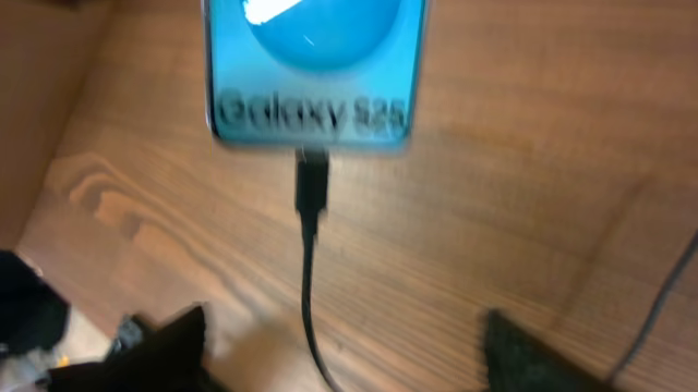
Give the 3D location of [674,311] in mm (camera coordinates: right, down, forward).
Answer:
(239, 85, 254)

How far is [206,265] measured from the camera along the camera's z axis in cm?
45.9

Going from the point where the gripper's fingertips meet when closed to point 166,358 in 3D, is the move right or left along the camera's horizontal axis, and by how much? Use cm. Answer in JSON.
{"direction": "left", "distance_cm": 3.6}

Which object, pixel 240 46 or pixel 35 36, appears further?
pixel 35 36

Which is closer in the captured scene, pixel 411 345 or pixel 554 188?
pixel 554 188

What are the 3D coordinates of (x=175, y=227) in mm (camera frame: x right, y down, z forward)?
(-242, 45, 500)

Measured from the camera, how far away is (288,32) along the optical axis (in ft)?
0.343

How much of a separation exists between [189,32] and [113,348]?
0.498m

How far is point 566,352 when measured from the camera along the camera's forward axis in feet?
0.908

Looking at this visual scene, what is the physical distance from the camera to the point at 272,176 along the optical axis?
0.441m

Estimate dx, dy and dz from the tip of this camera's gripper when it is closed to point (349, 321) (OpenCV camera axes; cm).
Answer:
(0.4, 9.4, 26.5)

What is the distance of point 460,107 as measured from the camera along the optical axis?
355mm

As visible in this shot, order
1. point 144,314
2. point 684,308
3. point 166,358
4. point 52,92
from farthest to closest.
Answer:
point 52,92
point 144,314
point 684,308
point 166,358

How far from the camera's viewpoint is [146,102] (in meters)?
0.593

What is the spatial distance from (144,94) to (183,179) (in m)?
0.204

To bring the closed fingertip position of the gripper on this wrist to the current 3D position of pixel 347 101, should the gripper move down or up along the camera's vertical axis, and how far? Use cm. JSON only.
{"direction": "up", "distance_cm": 6.5}

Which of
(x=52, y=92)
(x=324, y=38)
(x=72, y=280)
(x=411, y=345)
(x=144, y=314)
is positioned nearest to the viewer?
(x=324, y=38)

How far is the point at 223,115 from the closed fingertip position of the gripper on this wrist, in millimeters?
73

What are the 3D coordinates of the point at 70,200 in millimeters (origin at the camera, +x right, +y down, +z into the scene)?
(-497, 10, 633)

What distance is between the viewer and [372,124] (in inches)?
4.59

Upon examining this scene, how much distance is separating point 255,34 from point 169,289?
466mm

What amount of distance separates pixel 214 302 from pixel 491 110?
0.388 m

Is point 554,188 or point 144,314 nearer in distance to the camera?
point 554,188

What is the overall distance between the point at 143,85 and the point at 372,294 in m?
0.538

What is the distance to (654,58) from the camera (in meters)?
0.292

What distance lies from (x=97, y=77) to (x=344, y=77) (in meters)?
0.768

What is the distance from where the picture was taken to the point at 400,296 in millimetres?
343
